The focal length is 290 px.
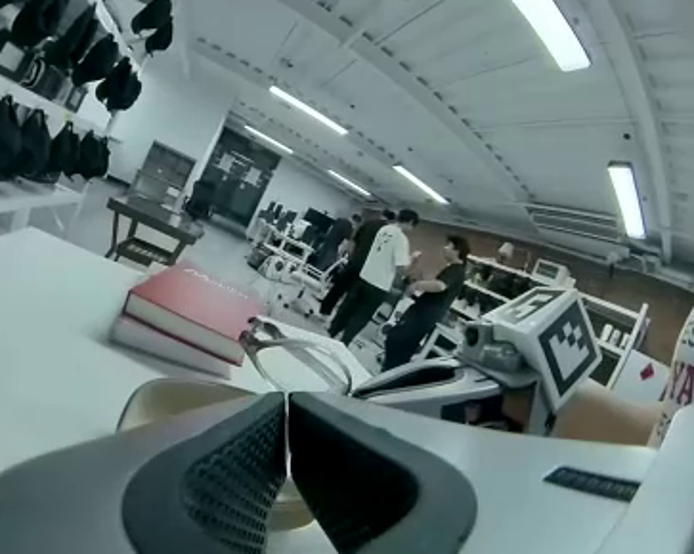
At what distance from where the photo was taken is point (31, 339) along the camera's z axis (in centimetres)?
19.1

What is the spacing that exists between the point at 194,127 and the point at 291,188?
1882mm

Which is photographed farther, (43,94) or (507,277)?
(507,277)

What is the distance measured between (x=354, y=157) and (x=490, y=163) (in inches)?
80.87

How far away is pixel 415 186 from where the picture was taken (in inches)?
184.36

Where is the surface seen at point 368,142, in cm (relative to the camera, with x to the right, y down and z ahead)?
(38.9, -211.5, 433.1)

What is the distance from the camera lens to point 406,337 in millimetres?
2841

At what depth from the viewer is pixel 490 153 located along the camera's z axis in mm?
3248

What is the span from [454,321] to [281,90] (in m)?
4.033

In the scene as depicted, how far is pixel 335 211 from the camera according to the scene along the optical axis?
15.464 ft

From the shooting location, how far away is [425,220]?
5287 millimetres

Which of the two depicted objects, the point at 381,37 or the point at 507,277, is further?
the point at 507,277

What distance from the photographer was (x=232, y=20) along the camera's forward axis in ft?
7.864

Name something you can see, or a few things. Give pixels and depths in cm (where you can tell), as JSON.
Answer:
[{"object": "glasses", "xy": [306, 360]}, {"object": "case", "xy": [173, 398], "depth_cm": 21.7}]

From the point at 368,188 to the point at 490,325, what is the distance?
15.472 ft

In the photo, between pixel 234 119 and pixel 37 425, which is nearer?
pixel 37 425

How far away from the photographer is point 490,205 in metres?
4.519

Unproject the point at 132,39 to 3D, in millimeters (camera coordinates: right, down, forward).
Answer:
(-1200, -1429, 1069)
